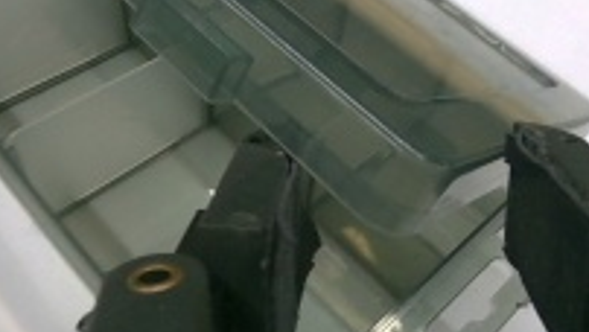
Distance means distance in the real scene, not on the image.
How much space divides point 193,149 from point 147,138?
0.018 m

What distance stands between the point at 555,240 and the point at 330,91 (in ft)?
0.126

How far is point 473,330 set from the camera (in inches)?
6.04

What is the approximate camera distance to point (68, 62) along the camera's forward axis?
0.753ft

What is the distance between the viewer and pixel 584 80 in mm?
258

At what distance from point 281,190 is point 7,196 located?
153 millimetres

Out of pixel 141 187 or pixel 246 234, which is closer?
pixel 246 234

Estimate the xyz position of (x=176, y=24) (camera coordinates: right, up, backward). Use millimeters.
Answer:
(-20, 24, -110)

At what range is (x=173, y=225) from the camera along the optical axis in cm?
20.3

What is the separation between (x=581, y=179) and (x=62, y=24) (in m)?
0.187

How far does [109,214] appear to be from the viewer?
203 mm

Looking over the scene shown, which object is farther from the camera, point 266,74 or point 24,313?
point 24,313

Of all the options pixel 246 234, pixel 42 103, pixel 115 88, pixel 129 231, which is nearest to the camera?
pixel 246 234

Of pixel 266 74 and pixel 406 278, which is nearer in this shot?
pixel 266 74

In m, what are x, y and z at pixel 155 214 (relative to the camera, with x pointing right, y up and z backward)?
(-0.043, -0.015, -0.205)

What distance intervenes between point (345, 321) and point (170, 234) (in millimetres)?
60

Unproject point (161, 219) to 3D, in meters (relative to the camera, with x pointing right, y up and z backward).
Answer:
(-0.041, -0.017, -0.204)

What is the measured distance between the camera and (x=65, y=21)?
8.55 inches

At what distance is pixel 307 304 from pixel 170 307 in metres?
0.130

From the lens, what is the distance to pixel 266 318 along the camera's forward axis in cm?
7.3

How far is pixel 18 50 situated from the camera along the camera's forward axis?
213mm

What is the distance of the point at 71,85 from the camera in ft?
0.760

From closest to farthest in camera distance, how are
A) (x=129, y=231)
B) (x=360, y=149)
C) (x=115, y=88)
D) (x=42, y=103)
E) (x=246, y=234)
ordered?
(x=246, y=234) → (x=360, y=149) → (x=115, y=88) → (x=129, y=231) → (x=42, y=103)
